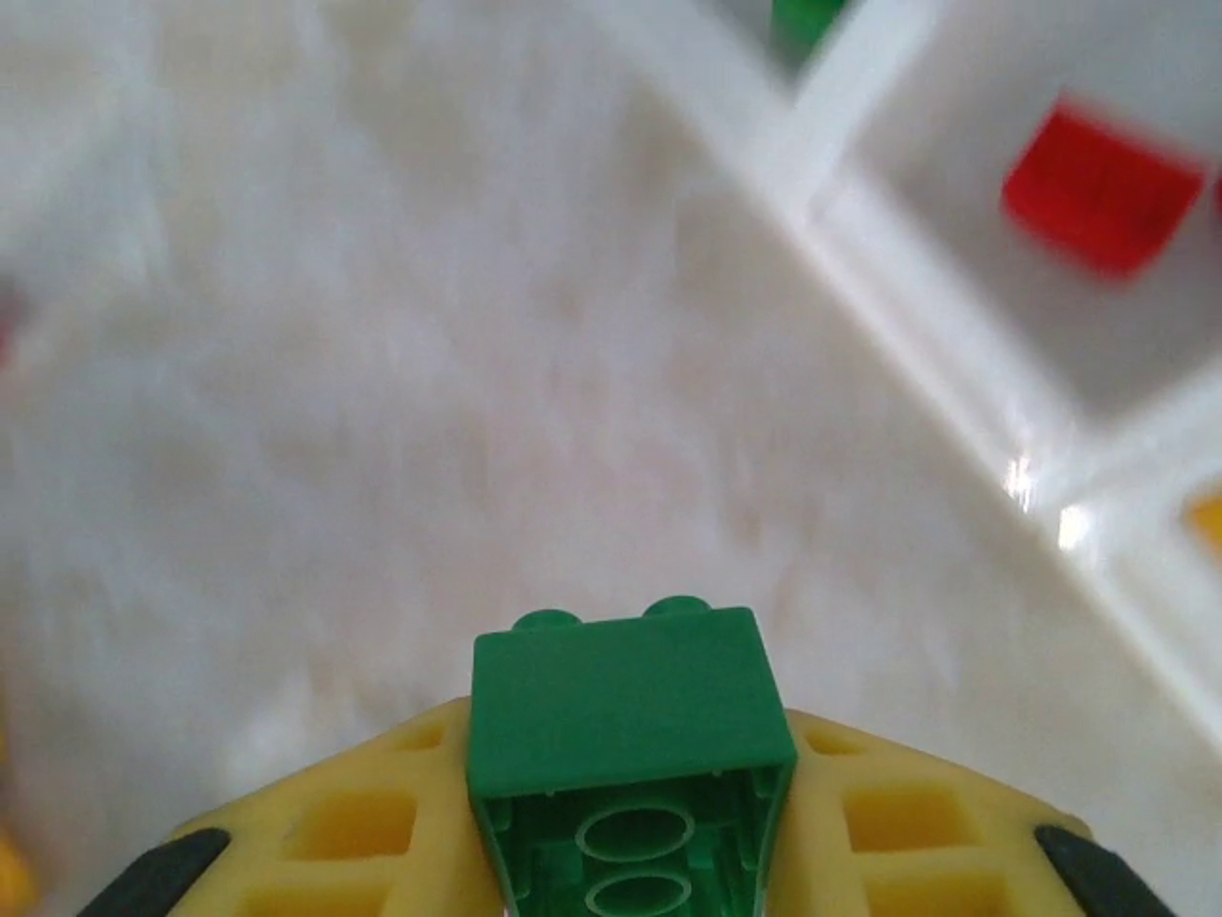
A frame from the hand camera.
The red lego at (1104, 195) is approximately 4.6 cm in width.
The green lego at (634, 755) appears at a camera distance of 7.1 cm.
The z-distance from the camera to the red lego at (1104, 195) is 21.5 cm.
